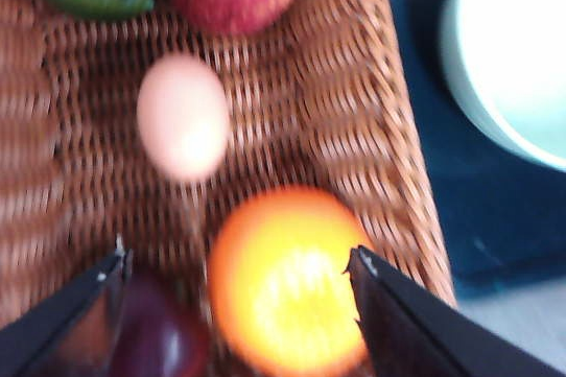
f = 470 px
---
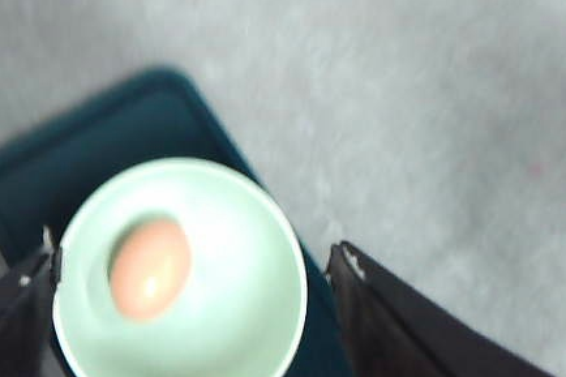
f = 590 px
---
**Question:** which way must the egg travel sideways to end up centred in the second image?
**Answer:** Right

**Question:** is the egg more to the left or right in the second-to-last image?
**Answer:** Left

